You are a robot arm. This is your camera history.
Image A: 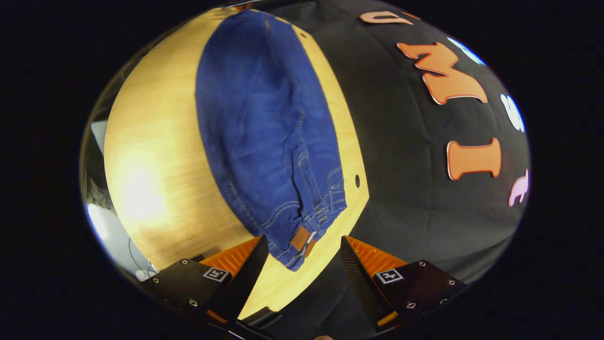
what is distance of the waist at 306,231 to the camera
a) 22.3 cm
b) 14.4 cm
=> a) 22.3 cm
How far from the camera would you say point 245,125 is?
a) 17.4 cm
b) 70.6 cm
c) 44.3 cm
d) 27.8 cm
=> a) 17.4 cm
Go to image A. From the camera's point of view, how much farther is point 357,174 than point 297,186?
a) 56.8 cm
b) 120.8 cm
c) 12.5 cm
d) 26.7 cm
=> d) 26.7 cm
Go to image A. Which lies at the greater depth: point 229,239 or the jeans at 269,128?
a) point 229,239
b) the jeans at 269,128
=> b) the jeans at 269,128
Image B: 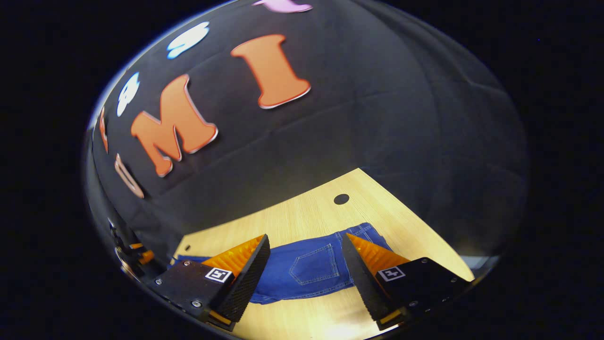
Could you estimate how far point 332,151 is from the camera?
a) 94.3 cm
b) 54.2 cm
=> b) 54.2 cm
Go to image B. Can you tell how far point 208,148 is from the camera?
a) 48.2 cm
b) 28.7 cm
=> a) 48.2 cm
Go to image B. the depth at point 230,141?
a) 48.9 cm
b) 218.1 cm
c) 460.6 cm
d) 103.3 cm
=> a) 48.9 cm
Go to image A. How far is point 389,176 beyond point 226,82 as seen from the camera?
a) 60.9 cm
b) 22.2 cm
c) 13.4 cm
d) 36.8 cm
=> d) 36.8 cm
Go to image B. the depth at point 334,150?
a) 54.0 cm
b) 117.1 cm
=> a) 54.0 cm
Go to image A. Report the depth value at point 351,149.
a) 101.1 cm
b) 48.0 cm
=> b) 48.0 cm
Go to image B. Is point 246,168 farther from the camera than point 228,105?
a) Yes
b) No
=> a) Yes
